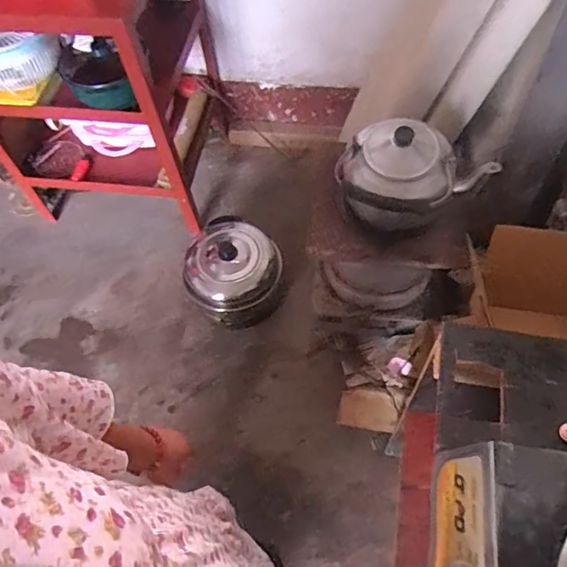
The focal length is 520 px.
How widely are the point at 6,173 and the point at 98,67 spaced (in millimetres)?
596

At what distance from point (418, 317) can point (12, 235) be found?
4.471 feet

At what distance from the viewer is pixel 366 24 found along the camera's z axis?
4.662ft

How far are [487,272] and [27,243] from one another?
1.487 metres

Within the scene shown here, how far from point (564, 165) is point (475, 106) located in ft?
0.939

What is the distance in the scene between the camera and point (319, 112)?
66.63 inches

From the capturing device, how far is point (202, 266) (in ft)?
4.833

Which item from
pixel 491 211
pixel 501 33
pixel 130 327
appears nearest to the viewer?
pixel 501 33

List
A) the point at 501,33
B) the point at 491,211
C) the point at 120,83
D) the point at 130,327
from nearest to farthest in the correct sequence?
the point at 501,33, the point at 491,211, the point at 120,83, the point at 130,327

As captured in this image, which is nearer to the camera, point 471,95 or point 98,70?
point 471,95

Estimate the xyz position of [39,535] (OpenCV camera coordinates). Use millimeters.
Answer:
(-111, 114, 235)

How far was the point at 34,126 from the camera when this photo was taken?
168.2 centimetres

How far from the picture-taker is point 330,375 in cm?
144.1

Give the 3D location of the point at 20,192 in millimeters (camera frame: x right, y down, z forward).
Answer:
(-866, -301, 1705)

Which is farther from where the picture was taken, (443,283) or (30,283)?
(30,283)

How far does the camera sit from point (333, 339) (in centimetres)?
143.4

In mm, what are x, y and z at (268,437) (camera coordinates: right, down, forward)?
(-41, 421, 1411)

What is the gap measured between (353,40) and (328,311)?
0.773 m

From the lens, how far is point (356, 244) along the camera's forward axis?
1110 millimetres

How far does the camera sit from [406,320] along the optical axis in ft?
4.437

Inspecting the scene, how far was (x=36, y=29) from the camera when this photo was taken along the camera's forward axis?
114.7 centimetres

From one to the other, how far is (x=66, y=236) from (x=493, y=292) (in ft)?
4.592
